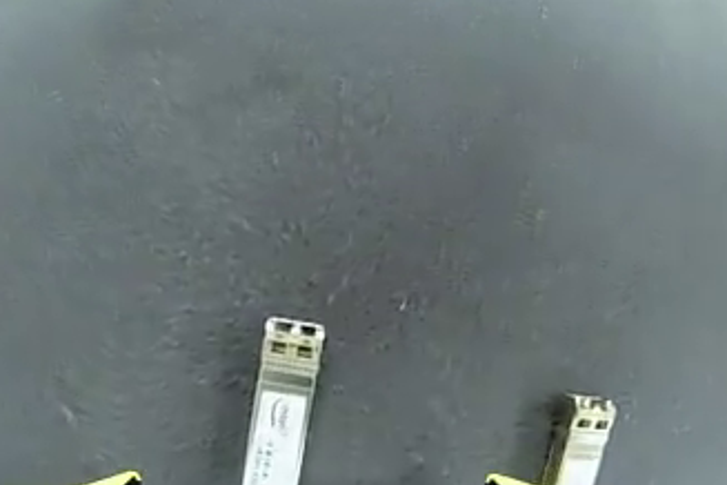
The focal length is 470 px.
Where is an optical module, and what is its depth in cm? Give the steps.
Pixel: (279, 459)
Opposite edges: (249, 423), (308, 433)
Apparent size = sqrt((308 - 249)^2 + (433 - 423)^2) = 60 px
Real size ≈ 1.4 cm
Distance from the camera = focal length * real size / apparent size = 470 * 1.4 / 60 = 11.0 cm
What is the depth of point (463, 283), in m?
0.116
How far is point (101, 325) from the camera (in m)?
0.115
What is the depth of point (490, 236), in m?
0.117
